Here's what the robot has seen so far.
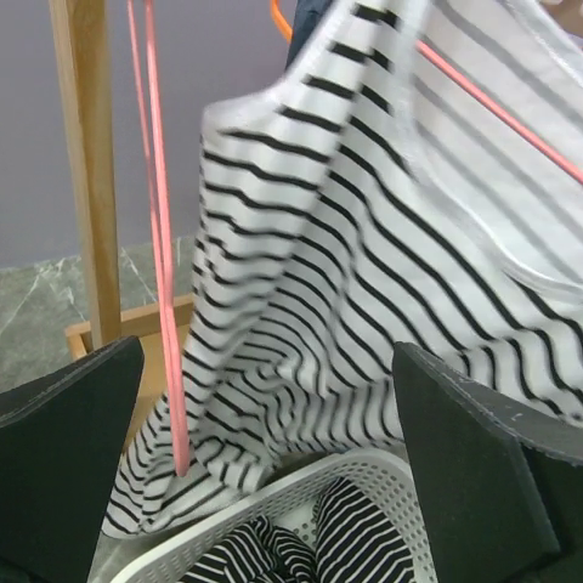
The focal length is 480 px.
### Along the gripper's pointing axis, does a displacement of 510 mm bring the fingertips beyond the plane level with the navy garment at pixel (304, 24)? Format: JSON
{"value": true}

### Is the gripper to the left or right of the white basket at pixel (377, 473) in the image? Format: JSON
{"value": "left"}

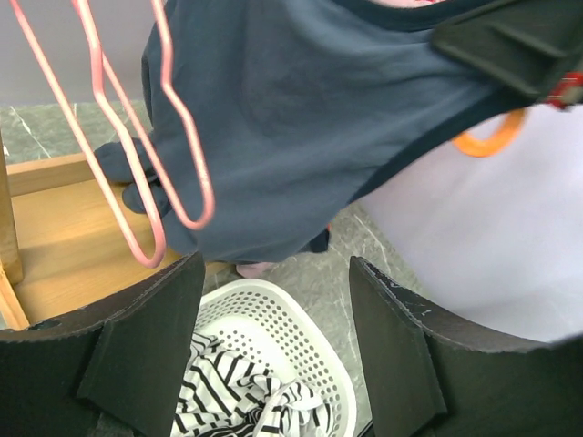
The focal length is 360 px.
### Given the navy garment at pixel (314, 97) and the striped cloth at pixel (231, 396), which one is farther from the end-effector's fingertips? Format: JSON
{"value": "striped cloth"}

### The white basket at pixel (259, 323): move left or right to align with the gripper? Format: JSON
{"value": "right"}

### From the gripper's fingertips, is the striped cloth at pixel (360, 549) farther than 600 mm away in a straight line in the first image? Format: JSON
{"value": false}

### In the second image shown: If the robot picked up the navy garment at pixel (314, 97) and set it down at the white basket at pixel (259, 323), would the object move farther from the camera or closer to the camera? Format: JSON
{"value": "farther"}

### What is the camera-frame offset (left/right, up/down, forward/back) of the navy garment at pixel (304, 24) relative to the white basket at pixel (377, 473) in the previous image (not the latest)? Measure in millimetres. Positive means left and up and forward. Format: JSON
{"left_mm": 87, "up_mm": 434, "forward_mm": -123}

